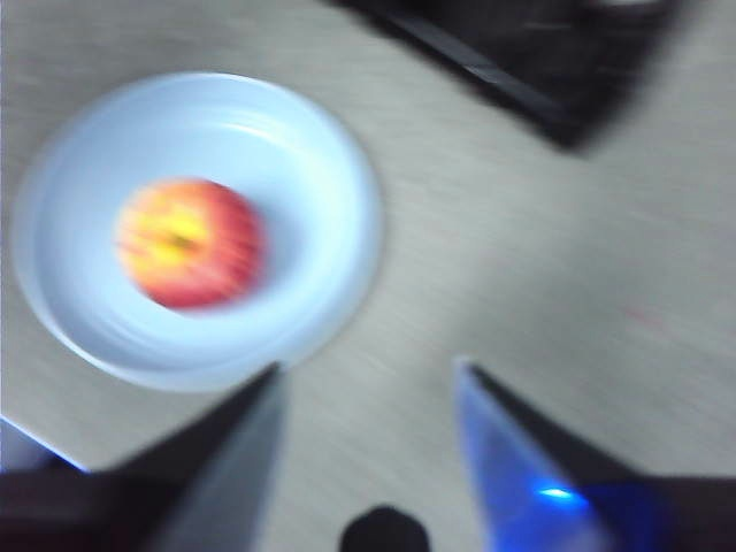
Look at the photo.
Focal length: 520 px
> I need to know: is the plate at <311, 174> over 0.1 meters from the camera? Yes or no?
yes
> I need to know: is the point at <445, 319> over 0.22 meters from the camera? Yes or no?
yes
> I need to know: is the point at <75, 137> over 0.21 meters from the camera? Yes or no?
yes
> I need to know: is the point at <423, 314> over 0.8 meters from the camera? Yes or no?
no
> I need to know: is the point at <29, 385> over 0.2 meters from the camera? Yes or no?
yes
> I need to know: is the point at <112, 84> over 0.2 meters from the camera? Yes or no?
yes
